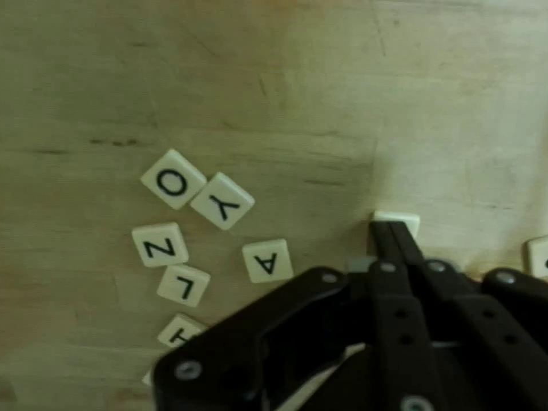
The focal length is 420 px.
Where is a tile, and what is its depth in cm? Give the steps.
Position in the image: (268, 261)
Edges: (245, 265), (290, 258)
Size in the image = √((290 - 245)² + (265 - 258)²) = 46 px
Real size ≈ 2.0 cm
Distance = focal length · real size / size in the image = 420 · 2.0 / 46 = 18.3 cm
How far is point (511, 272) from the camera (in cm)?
12.2
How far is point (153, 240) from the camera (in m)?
0.173
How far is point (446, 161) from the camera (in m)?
0.161
